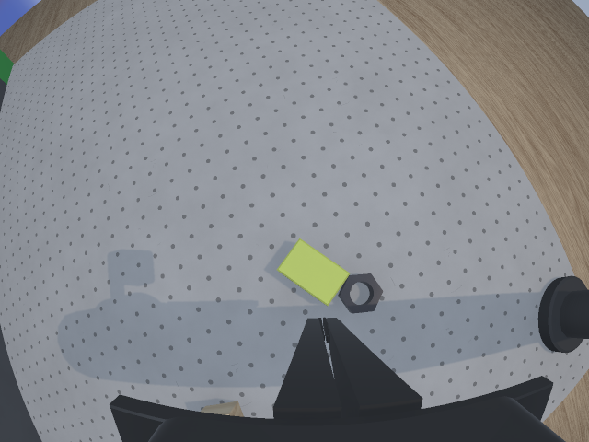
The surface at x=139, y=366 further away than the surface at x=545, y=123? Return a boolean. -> False
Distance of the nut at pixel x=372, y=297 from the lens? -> 23.0 cm.
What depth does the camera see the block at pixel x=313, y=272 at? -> 22.7 cm.
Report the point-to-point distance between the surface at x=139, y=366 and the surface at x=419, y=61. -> 48.1 cm.
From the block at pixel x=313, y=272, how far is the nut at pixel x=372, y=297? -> 5.5 cm.
